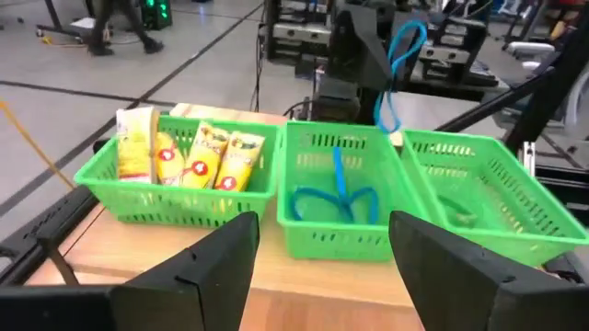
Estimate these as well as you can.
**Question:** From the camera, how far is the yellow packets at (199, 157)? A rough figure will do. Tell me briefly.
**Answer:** The distance from the camera to the yellow packets at (199, 157) is 27 centimetres.

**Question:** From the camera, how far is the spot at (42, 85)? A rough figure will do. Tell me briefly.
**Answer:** The distance from the camera to the spot at (42, 85) is 258 centimetres.

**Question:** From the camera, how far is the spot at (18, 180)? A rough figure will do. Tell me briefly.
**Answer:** The distance from the camera to the spot at (18, 180) is 165 centimetres.

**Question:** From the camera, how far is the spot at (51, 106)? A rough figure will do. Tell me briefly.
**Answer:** The distance from the camera to the spot at (51, 106) is 231 centimetres.

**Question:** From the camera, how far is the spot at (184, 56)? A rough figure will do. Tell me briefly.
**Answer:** The distance from the camera to the spot at (184, 56) is 344 centimetres.

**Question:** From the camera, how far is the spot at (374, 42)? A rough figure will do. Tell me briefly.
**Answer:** The distance from the camera to the spot at (374, 42) is 22 centimetres.

